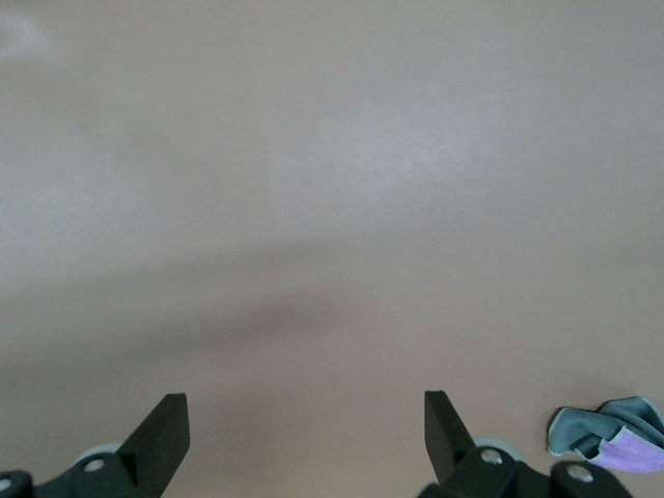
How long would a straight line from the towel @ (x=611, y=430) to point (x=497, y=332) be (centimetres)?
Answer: 21.6 cm
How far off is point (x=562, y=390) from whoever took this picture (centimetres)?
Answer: 63.3 cm
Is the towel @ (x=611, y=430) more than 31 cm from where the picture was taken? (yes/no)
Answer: yes
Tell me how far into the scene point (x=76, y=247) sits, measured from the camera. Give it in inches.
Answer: 23.9 in
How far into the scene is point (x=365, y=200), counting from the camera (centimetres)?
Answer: 59.4 cm
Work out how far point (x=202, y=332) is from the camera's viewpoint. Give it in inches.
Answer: 24.6 in
